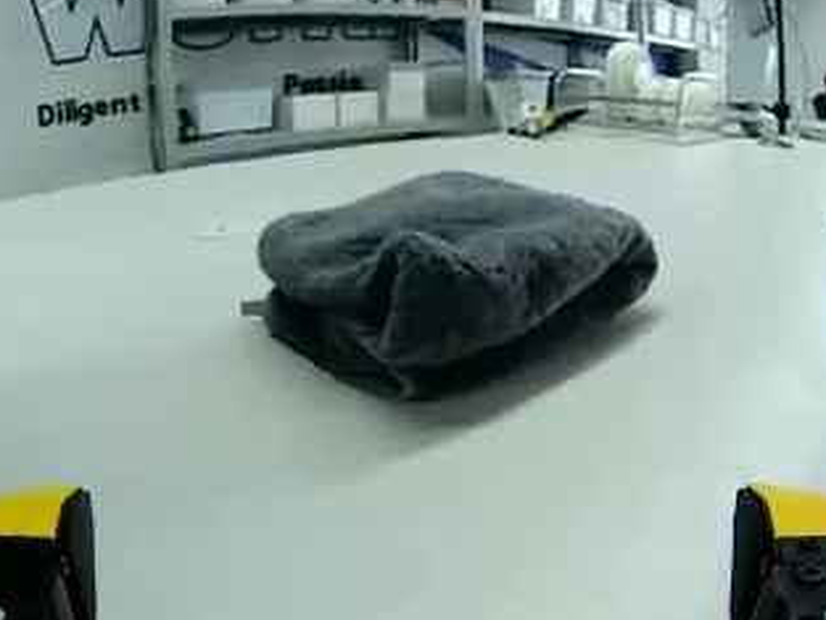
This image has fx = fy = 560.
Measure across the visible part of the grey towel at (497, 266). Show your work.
Actual span: about 21.7 cm
Edges: (272, 331), (640, 226)
Span in the image = sqrt((640 - 272)^2 + (331 - 226)^2) = 383 px
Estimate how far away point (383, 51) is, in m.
3.15
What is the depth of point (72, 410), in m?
0.24
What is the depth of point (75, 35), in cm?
219.7
